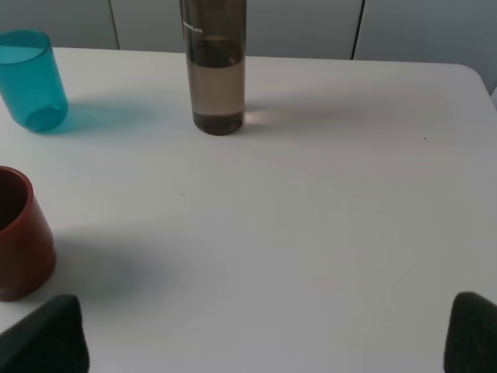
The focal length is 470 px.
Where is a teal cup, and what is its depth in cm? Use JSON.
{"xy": [32, 89], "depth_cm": 50.0}
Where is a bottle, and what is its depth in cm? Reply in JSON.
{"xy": [214, 23], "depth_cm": 44.3}
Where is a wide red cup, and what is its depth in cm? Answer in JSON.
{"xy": [26, 238], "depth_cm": 36.0}
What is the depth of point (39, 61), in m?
0.484
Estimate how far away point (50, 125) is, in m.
0.543
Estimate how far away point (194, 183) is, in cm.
49.3
